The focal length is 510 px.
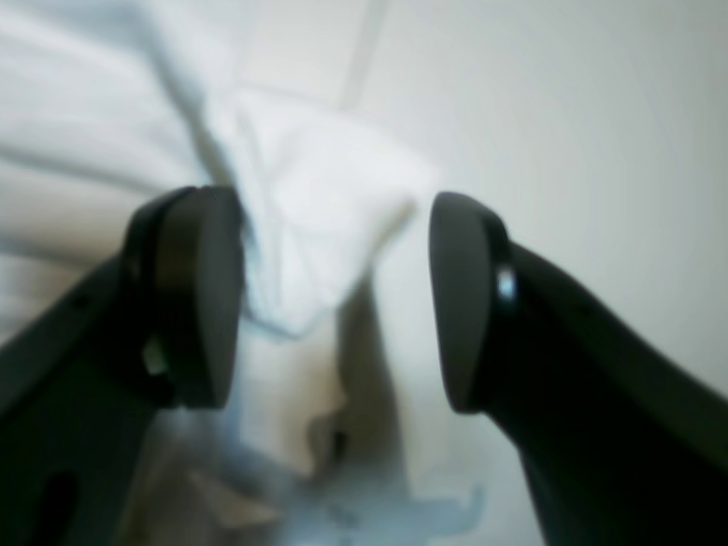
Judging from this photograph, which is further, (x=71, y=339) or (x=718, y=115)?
(x=718, y=115)

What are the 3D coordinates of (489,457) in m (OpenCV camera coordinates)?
(0.042, 0.062, 0.177)

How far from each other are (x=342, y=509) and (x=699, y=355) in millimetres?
144

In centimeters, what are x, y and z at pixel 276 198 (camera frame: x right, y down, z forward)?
(-2.5, -2.1, 14.4)

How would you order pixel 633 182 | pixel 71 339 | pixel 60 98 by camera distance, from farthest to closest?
pixel 633 182 > pixel 60 98 > pixel 71 339

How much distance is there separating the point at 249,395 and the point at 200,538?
44mm

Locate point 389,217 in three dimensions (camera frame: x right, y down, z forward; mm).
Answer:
(7, -17, 155)

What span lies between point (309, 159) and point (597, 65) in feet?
0.34

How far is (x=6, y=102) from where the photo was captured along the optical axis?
0.12 m

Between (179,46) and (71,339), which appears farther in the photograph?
(179,46)

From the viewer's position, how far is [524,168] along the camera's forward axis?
17.0cm

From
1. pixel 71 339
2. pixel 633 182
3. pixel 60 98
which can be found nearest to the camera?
pixel 71 339

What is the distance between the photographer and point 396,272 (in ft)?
0.52

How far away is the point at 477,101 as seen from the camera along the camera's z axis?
0.16 metres

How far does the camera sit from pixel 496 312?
8.5 cm

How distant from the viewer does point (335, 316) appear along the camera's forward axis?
154 millimetres

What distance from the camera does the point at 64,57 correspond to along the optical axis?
129mm

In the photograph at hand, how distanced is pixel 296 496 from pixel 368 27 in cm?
14.1

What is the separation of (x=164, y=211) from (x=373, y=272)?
78 millimetres

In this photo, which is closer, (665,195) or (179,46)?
(179,46)

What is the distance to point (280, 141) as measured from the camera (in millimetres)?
144

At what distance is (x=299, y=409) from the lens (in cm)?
15.2
